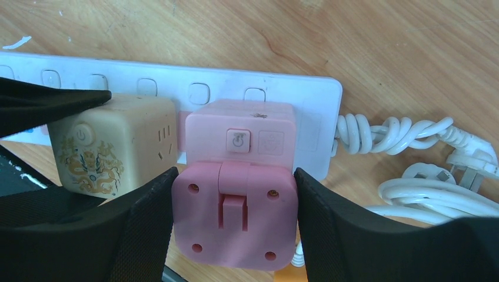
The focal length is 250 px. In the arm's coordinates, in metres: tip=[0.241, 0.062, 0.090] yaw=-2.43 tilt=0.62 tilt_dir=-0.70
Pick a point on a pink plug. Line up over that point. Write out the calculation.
Pink plug: pixel (234, 193)
Where the gripper would land: (237, 172)
Offset right in the image ~ 0.003 m
Offset up in the image ~ 0.000 m
Image right, in the arm's axes = (cos(yaw), sin(yaw)) = (cos(-2.43), sin(-2.43)) = (-0.757, -0.653)
Image up, in the arm's axes = (-sin(yaw), cos(yaw)) = (0.653, -0.757)
Move = offset right * image right + offset up * image up = 0.003 * (-0.757, -0.653) + 0.000 * (0.653, -0.757) = (-0.002, -0.002) m
Target = tip + move = (0.241, 0.062) + (-0.002, -0.002) = (0.239, 0.060) m
Distance to move = sqrt((-0.002)**2 + (-0.002)**2) = 0.003 m
Lined up before the move (within 0.02 m)? 0.003 < 0.02, so yes
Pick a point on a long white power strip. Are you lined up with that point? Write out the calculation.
Long white power strip: pixel (193, 85)
Where the gripper would land: (237, 172)
Offset right in the image ~ -0.040 m
Offset up in the image ~ 0.047 m
Image right, in the arm's axes = (cos(yaw), sin(yaw)) = (cos(-2.43), sin(-2.43)) = (-0.757, -0.653)
Image up, in the arm's axes = (-sin(yaw), cos(yaw)) = (0.653, -0.757)
Move = offset right * image right + offset up * image up = -0.040 * (-0.757, -0.653) + 0.047 * (0.653, -0.757) = (0.061, -0.009) m
Target = tip + move = (0.241, 0.062) + (0.061, -0.009) = (0.302, 0.053) m
Distance to move = sqrt(0.061**2 + (-0.009)**2) = 0.062 m
Lined up (within 0.02 m)? 0.062 >= 0.02, so no
